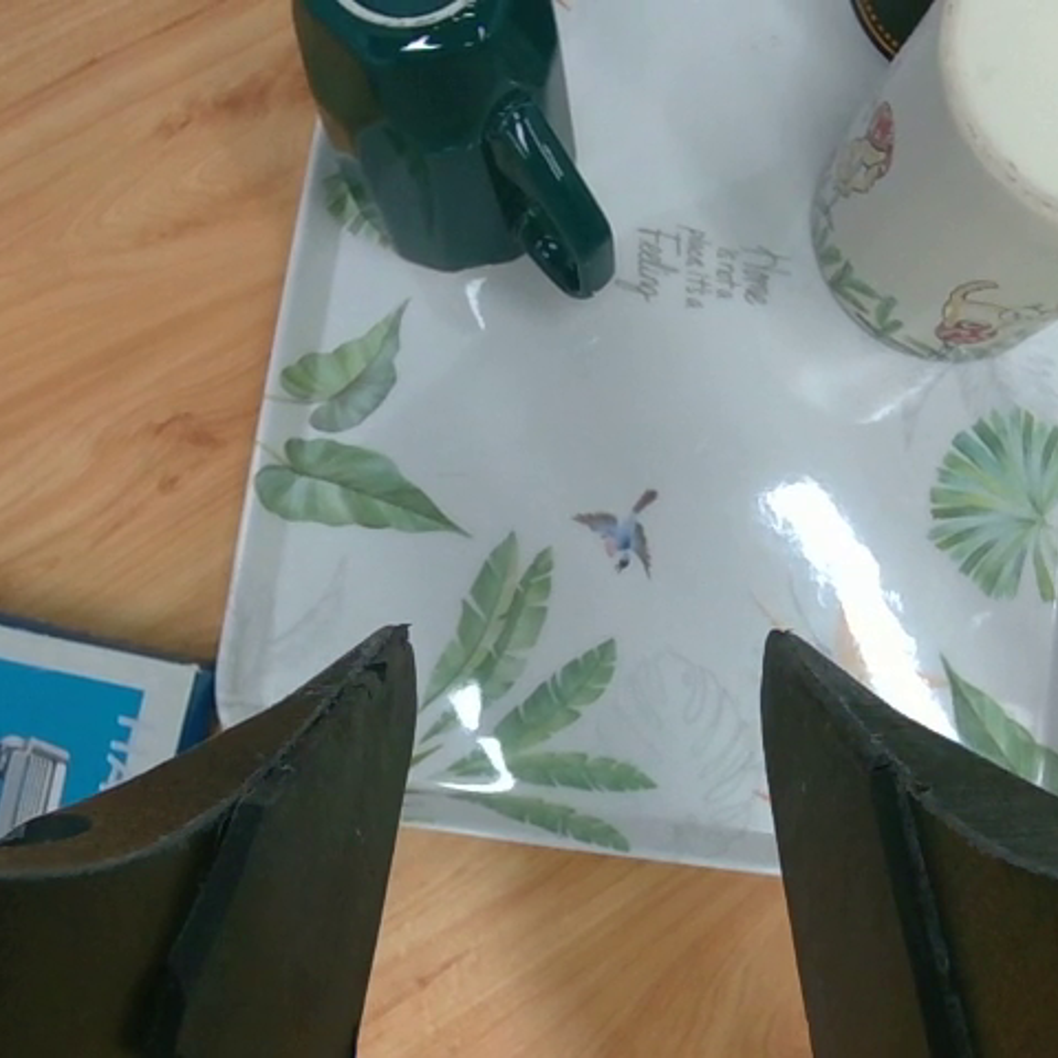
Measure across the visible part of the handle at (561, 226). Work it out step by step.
Actual size ≈ 6.5 cm
Edge pixels: (494, 116), (599, 289)
Size in the image = √((599 − 494)² + (289 − 116)²) = 202 px
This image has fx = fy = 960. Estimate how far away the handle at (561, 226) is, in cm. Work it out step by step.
Distance = focal length × actual size / size in the image = 960 × 6.5 / 202 = 30.9 cm
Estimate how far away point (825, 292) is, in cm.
36.1
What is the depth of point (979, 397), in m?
0.360
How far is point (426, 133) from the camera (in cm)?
27.0
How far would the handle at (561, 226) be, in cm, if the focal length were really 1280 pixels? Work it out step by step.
Distance = focal length × actual size / size in the image = 1280 × 6.5 / 202 = 41.2 cm
